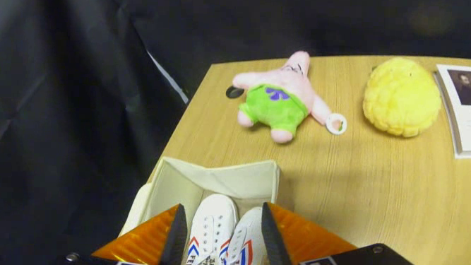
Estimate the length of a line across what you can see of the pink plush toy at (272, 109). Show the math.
True span: about 20.5 cm
Edge pixels: (239, 123), (316, 93)
Span in the image = sqrt((316 - 239)^2 + (123 - 93)^2) = 83 px
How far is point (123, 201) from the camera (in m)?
0.933
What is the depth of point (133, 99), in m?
1.024
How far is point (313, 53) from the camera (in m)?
0.782
